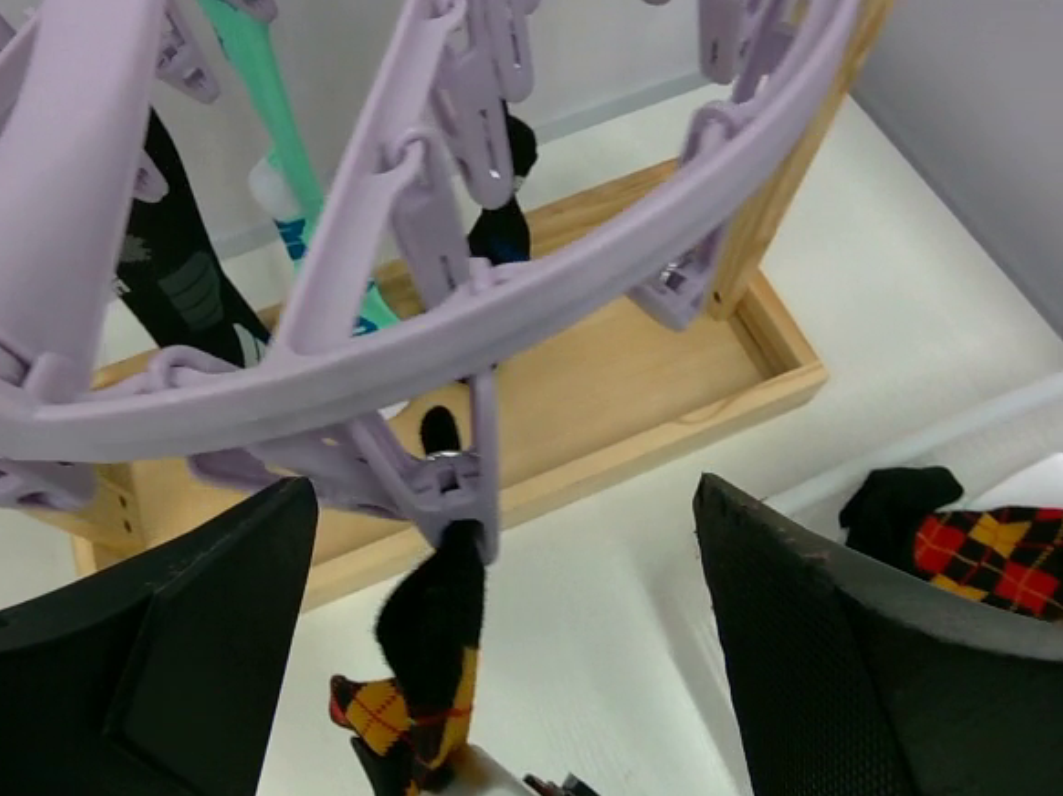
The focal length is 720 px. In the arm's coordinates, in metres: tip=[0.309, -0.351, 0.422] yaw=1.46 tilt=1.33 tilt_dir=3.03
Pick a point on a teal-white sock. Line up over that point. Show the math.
Teal-white sock: at (293, 183)
Spot straight below the gripper: (518, 678)
Offset right in the picture ~ -0.144 m
Offset up in the picture ~ 0.292 m
Picture right, in the arm's axes = (cos(yaw), sin(yaw)) = (cos(1.46), sin(1.46)) = (0.111, 0.994)
Picture up, in the arm's axes = (-sin(yaw), cos(yaw)) = (-0.994, 0.111)
Move = offset right * picture right + offset up * picture up = -0.144 * (0.111, 0.994) + 0.292 * (-0.994, 0.111) = (-0.306, -0.111) m
New position = tip + move = (0.309, -0.351) + (-0.306, -0.111) = (0.003, -0.462) m
Distance to move = sqrt((-0.306)**2 + (-0.111)**2) = 0.326 m
Lined up already (within 0.02 m)? 0.326 >= 0.02, so no
